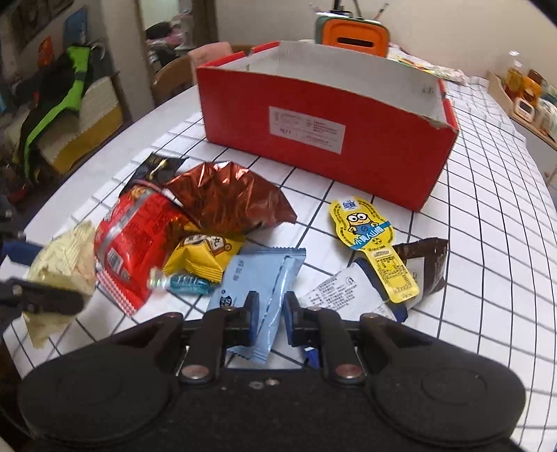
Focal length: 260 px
1. Which one is less deep in the scene, pixel (306, 105) or pixel (194, 157)?
Pretty sure it's pixel (306, 105).
2. Is pixel (173, 278) more than 30 centimeters from where the picture was taken?
no
3. Estimate depth: pixel (287, 229). Report lengths in centimeters.
23.8 centimeters from the camera.
